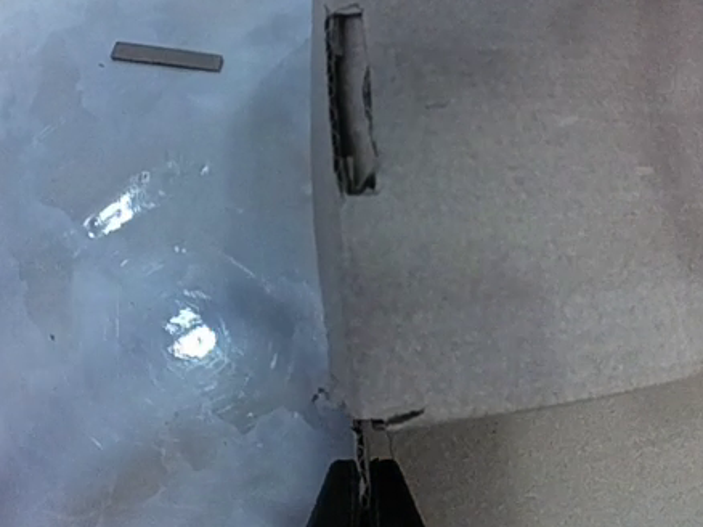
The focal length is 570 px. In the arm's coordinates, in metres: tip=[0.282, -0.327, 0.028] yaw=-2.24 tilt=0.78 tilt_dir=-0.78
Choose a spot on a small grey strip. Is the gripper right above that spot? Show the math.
Small grey strip: at (134, 53)
Spot straight below the gripper: (351, 465)
Error right in the picture ≈ -0.055 m
Error up in the picture ≈ 0.099 m
Picture right, in the arm's axes = (cos(yaw), sin(yaw)) = (cos(-2.24), sin(-2.24)) = (-0.620, -0.784)
Picture up, in the arm's axes = (-sin(yaw), cos(yaw)) = (0.784, -0.620)
Move = error right · picture right + error up · picture up = -0.055 · (-0.620, -0.784) + 0.099 · (0.784, -0.620) = (0.112, -0.018) m
New position = tip + move = (0.282, -0.327) + (0.112, -0.018) = (0.394, -0.345) m
Length of the move = √(0.112² + (-0.018)²) = 0.113 m
Lined up (within 0.02 m)? 0.113 ≥ 0.02, so no
